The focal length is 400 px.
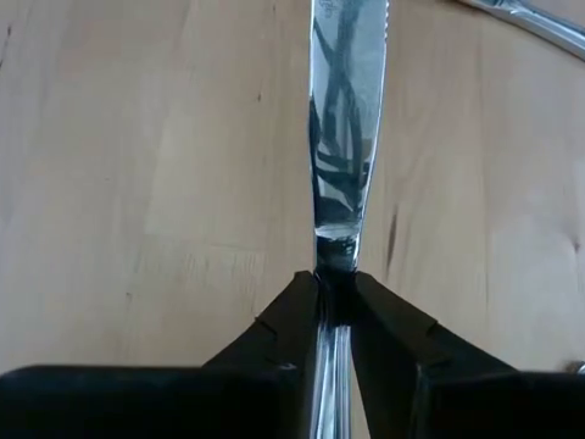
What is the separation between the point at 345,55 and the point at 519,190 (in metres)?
0.125

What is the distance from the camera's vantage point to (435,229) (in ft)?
0.543

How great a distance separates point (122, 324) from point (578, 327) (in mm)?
182

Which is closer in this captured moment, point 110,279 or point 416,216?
point 110,279

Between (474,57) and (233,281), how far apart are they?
0.156 metres

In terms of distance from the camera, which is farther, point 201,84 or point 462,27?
point 462,27

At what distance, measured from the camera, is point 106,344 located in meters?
0.132

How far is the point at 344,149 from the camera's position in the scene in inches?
3.78

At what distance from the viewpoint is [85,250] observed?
138 millimetres

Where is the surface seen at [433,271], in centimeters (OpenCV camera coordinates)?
(5.7, 2.1, 16.1)

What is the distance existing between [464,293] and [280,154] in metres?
0.093

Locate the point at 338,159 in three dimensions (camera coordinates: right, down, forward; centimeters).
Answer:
(1.1, -1.5, 9.6)

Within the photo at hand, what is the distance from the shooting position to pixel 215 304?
0.142 metres

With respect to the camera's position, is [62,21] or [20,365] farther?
[62,21]

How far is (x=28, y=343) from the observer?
0.127 m

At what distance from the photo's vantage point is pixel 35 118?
5.76 inches

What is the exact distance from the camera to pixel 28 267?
5.23 inches

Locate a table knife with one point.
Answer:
[349,135]
